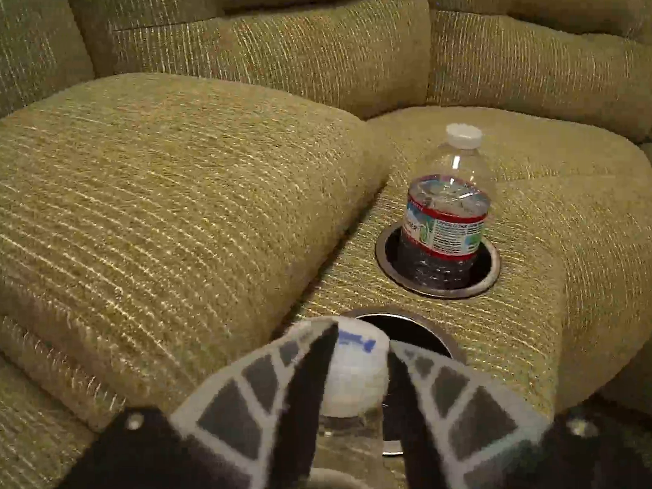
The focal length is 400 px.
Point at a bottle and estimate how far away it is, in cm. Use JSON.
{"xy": [450, 191], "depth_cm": 29.4}
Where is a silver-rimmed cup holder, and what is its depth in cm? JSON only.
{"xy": [484, 274], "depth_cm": 33.7}
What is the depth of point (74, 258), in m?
0.195
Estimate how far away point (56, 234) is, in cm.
20.4
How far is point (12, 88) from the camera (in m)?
0.400
